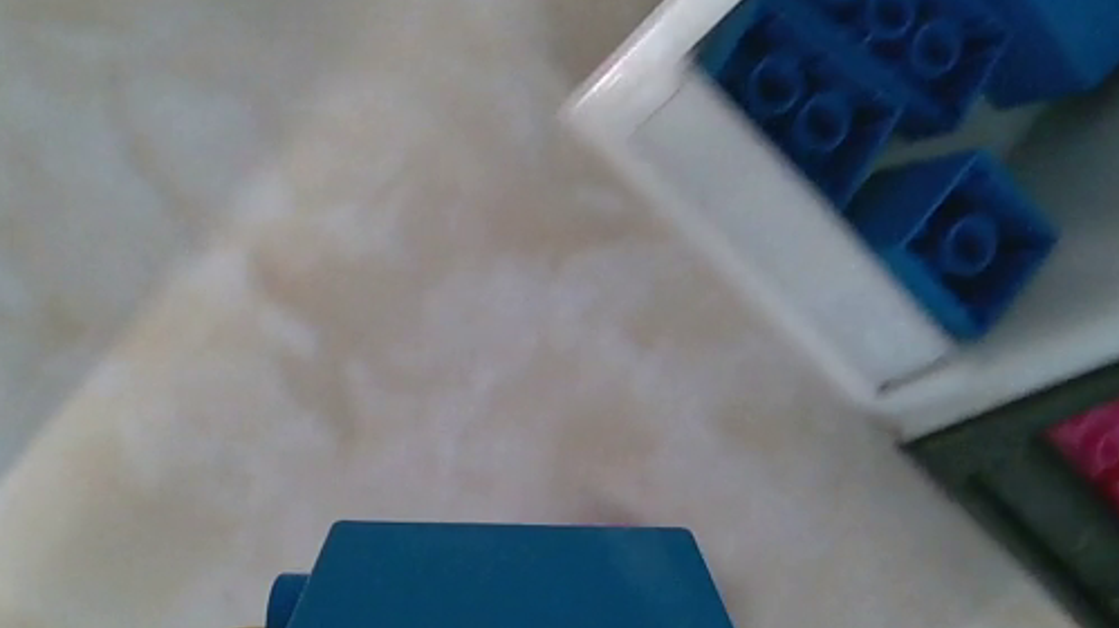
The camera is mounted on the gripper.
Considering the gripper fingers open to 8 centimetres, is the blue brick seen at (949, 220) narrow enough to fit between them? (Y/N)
Y
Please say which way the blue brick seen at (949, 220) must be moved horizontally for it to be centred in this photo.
left
